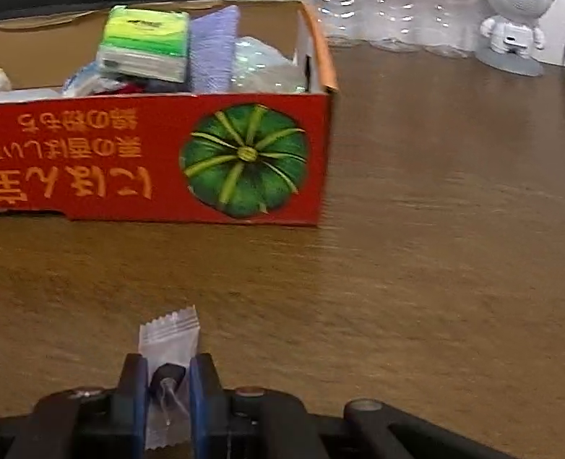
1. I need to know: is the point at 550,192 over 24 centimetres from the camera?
Yes.
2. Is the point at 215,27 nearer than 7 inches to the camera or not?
No.
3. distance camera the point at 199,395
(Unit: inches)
I'd estimate 4 inches.
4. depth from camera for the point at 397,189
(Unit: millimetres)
That's 309 millimetres.
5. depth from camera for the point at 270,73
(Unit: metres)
It's 0.34 metres away.
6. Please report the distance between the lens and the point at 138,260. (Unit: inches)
About 10 inches from the camera.
